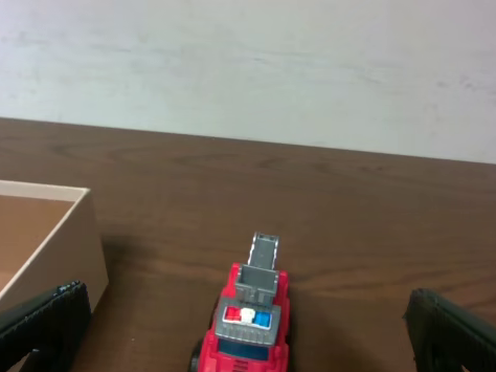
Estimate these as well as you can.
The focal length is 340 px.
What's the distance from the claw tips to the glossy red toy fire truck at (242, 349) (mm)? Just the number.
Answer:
133
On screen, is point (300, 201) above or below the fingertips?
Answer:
above
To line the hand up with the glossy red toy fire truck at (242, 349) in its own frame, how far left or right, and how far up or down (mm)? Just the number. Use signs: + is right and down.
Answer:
[-2, 108]
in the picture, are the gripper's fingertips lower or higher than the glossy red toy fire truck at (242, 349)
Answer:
higher
